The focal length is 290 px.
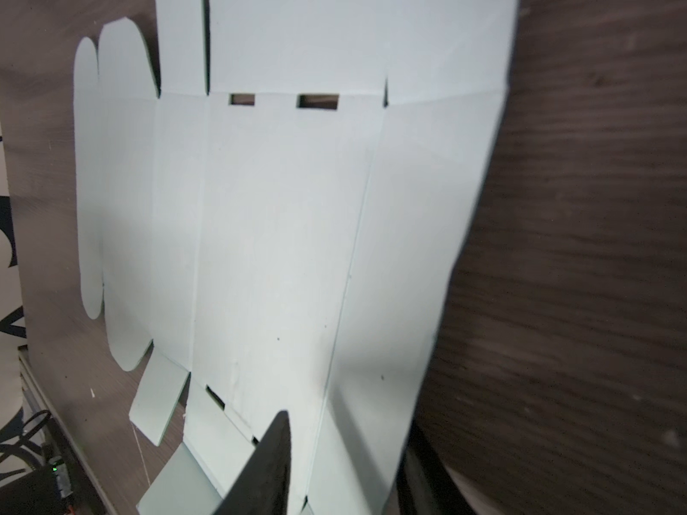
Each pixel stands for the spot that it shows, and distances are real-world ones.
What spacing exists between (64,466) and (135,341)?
1.003 ft

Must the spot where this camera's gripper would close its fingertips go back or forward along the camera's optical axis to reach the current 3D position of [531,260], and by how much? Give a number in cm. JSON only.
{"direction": "back", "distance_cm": 2.0}

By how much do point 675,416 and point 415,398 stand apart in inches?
2.27

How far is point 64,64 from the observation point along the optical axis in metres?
0.25

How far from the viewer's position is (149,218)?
170 millimetres

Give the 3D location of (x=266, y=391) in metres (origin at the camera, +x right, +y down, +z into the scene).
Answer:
(-0.033, 0.054, 0.124)

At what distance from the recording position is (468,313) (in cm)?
8.4

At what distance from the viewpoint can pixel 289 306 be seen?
0.362 ft

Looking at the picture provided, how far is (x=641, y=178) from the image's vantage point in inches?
2.43

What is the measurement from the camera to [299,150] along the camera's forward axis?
0.10 m

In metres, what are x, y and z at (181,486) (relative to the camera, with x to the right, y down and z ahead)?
(-0.095, 0.126, 0.168)

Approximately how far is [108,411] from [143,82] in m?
0.28

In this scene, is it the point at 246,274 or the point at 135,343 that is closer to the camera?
the point at 246,274

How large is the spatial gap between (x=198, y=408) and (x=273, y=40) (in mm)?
174

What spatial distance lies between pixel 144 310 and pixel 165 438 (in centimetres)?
9.0

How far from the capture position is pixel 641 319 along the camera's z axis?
6.4cm

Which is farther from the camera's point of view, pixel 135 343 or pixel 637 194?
pixel 135 343

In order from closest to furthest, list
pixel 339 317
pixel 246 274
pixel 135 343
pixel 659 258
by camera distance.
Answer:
1. pixel 659 258
2. pixel 339 317
3. pixel 246 274
4. pixel 135 343

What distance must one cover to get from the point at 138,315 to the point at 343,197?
0.606 feet

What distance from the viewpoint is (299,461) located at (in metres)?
0.12

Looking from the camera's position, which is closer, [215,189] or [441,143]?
[441,143]

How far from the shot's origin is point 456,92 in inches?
2.83

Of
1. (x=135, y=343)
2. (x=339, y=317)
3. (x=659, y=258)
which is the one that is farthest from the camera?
(x=135, y=343)

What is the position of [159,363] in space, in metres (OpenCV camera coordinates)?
(-0.117, 0.063, 0.183)

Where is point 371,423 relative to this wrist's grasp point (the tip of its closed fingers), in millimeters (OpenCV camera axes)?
(10, 1, 3)

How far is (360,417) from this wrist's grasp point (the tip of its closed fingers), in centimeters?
0.8

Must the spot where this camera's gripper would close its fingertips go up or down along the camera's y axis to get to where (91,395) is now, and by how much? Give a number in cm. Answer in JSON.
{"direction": "down", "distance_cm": 8.6}
